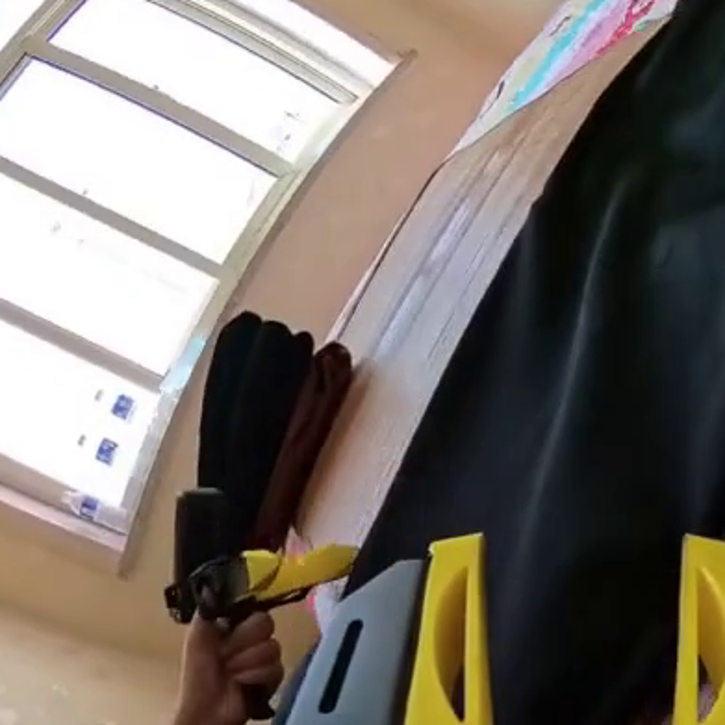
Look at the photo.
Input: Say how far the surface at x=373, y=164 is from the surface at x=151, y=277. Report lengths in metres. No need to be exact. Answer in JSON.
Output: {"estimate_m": 0.7}
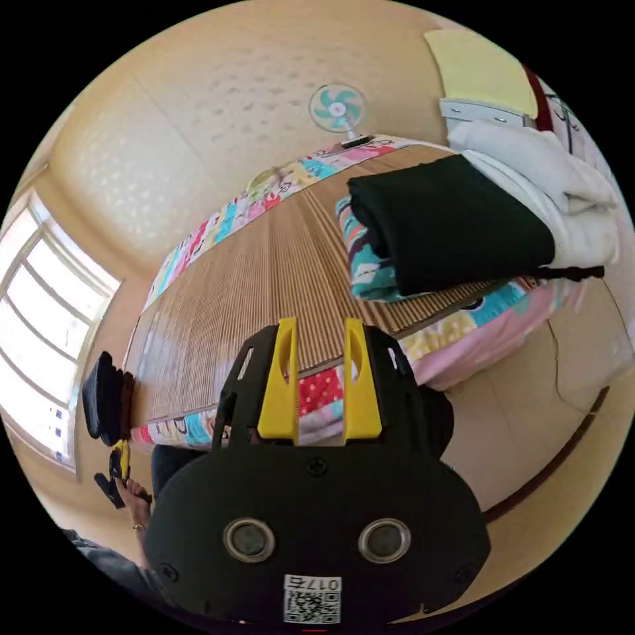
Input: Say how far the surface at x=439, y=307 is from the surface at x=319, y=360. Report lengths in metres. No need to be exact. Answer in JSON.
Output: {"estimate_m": 0.2}
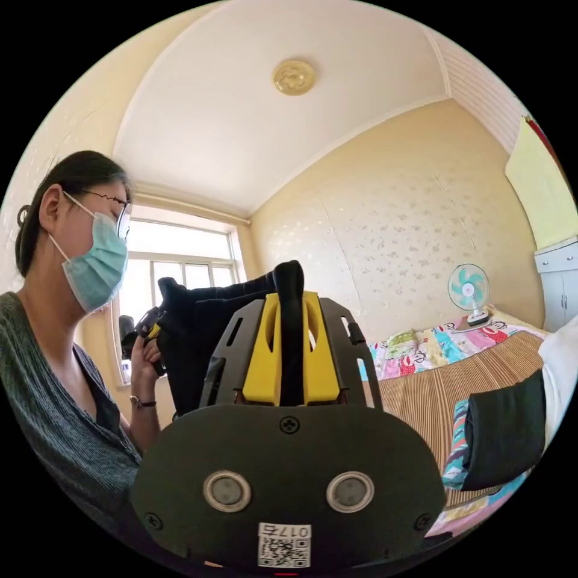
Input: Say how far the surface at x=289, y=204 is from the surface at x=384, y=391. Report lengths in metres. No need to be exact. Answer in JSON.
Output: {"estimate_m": 2.4}
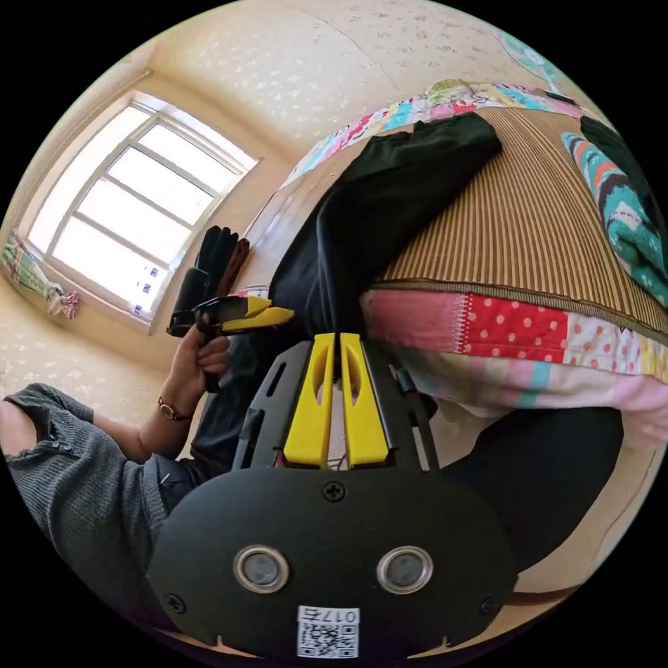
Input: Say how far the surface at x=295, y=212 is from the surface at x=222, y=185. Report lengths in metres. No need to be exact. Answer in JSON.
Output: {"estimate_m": 1.5}
